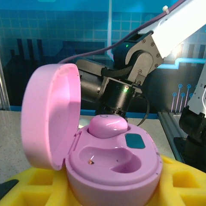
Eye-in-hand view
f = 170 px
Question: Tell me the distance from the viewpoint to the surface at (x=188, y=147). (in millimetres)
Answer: Maybe 436 mm.

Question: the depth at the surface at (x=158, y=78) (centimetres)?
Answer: Estimated at 69.1 cm.

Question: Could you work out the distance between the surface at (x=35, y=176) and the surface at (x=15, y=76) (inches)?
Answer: I get 31.9 in.

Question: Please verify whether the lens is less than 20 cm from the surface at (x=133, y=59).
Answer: no

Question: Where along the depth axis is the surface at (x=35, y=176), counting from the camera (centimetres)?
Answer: 6.6 cm.

